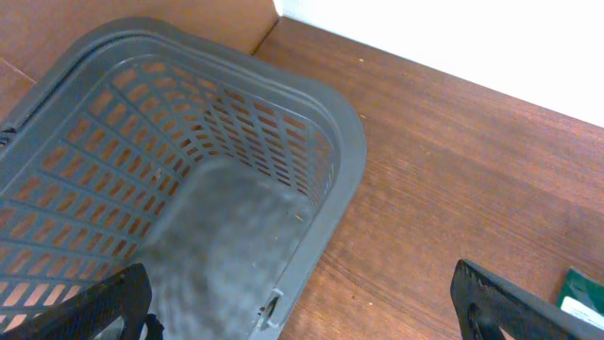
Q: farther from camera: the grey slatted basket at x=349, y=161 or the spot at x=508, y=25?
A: The spot at x=508, y=25 is more distant.
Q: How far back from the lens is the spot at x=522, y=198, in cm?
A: 47.5 cm or so.
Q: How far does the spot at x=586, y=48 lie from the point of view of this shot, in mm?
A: Close to 421 mm.
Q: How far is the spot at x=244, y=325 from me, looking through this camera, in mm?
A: Looks like 424 mm.
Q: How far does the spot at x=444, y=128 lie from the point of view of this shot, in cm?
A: About 53.2 cm from the camera.
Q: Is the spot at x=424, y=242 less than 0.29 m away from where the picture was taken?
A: no
